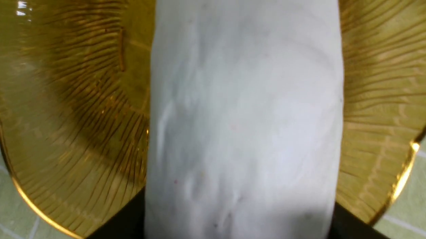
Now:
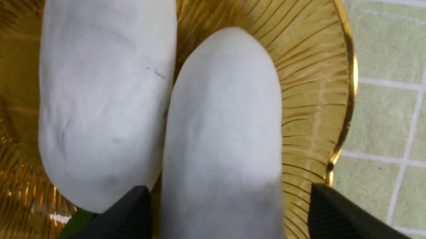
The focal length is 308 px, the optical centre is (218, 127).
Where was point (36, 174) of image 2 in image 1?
[129, 103]
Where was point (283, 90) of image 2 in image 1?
[375, 74]
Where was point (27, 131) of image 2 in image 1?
[135, 63]
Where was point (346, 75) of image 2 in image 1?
out of view
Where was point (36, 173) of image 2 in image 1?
[129, 103]
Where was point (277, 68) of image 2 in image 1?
[376, 51]
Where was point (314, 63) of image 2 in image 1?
[414, 51]
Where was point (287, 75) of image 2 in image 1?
[381, 59]
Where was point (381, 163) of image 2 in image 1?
out of view
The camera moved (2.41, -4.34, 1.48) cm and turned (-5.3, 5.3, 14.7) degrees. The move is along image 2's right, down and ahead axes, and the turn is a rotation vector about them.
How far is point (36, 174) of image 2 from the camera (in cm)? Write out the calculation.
Match in image 1: (129, 103)
Lens distortion: small
Without the rotation = (129, 103) rotated by (5.3, -5.3, -14.7) degrees = (90, 101)
Shift in y = 101 − 174 = -73 px
Pixels from centre = 101 − 127 = -26 px
Depth = (focal length × move down − pixels from centre × move ahead) / shift = (308 × (-4.34) − (-26) × 1.48) / (-73) = (-1336.72 − (-38.48)) / (-73) = -1298.24 / (-73) = 17.8 cm
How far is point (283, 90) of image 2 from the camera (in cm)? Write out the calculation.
Match in image 1: (375, 74)
Lens distortion: small
Without the rotation = (375, 74) rotated by (5.3, -5.3, -14.7) degrees = (323, 13)
Shift in y = 13 − 90 = -77 px
Pixels from centre = 13 − 127 = -114 px
Depth = (focal length × move down − pixels from centre × move ahead) / shift = (308 × (-4.34) − (-114) × 1.48) / (-77) = (-1336.72 − (-168.72)) / (-77) = -1168 / (-77) = 15.2 cm
